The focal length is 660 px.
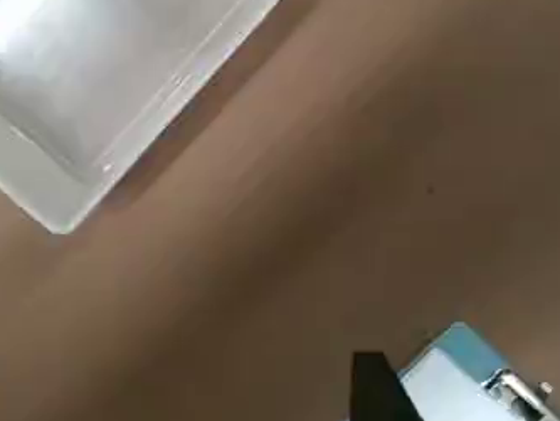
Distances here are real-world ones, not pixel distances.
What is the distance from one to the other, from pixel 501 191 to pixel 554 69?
111mm

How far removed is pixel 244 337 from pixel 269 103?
8.50 inches

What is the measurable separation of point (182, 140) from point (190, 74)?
7.1 cm

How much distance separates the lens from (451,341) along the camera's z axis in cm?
63.1

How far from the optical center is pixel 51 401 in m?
0.611

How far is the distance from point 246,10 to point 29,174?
21.0 centimetres

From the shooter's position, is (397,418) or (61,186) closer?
(397,418)

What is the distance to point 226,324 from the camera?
606 millimetres

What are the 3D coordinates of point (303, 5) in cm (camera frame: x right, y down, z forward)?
(1.9, -16.9, 53.3)

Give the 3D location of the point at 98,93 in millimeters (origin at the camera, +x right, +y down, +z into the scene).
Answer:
(-154, -99, 534)

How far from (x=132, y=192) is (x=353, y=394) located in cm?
44.6

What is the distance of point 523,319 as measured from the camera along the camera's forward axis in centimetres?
63.4

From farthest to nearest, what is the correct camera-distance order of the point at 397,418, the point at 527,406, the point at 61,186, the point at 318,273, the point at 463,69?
the point at 527,406 > the point at 318,273 > the point at 463,69 > the point at 61,186 > the point at 397,418

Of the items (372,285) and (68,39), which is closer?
(68,39)

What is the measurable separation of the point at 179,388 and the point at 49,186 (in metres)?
0.237

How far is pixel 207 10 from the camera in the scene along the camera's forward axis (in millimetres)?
524

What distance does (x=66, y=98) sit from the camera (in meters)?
0.532

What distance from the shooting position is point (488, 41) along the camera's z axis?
55.8cm

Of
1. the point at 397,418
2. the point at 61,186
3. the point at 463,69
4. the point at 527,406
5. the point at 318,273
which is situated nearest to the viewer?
the point at 397,418

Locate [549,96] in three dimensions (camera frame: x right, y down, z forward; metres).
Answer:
(0.226, -0.097, 0.577)

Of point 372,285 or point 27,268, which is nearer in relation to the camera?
point 27,268

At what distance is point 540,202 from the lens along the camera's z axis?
60.3cm

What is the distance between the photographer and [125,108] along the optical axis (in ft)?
1.772
